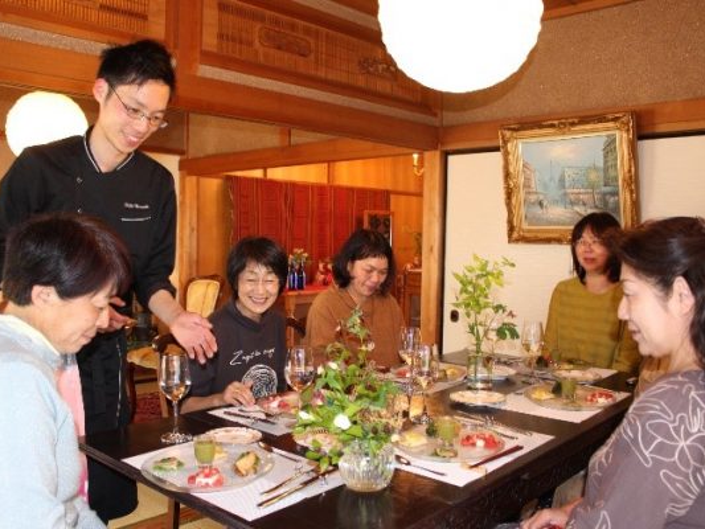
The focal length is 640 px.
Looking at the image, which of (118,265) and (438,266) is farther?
(438,266)

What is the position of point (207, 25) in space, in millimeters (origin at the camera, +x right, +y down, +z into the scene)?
(-620, -1018, 2736)

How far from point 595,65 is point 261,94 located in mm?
1826

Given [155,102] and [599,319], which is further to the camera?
[599,319]

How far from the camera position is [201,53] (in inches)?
107

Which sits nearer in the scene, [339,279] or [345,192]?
[339,279]

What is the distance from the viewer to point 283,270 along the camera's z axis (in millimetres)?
2483

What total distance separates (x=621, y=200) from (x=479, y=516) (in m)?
2.36

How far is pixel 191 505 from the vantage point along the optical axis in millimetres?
1325

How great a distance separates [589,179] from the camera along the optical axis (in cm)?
345

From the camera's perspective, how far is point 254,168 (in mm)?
5813

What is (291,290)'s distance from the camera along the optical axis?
6613 mm

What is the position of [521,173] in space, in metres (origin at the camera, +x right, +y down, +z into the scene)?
(0.97, -0.52, 3.71)

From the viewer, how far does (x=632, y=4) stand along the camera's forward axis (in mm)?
3320

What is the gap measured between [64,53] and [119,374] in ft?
3.94

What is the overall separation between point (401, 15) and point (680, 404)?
140 centimetres

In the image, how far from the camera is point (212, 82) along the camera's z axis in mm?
2771

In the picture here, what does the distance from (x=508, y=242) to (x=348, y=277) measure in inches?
51.1

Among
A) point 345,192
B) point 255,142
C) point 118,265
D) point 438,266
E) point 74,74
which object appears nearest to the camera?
point 118,265

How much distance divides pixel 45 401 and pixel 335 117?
256cm

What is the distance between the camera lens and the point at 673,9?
3184mm

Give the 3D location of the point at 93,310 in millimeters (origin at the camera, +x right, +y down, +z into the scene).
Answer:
(-481, 85, 1188)

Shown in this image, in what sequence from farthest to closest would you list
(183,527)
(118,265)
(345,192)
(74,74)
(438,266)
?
(345,192), (438,266), (183,527), (74,74), (118,265)
